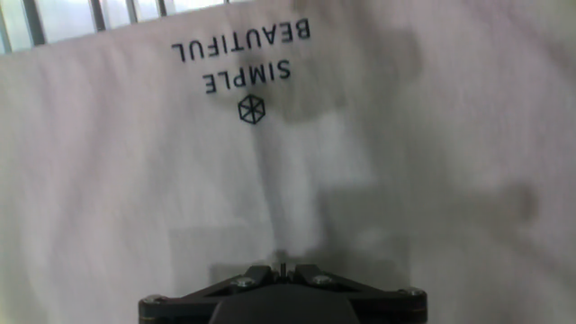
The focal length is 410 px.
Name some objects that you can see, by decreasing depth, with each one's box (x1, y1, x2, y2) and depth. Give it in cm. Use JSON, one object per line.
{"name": "white printed cloth", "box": [0, 0, 576, 324], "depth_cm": 25.8}
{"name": "metal railing", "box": [0, 0, 230, 54], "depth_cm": 24.6}

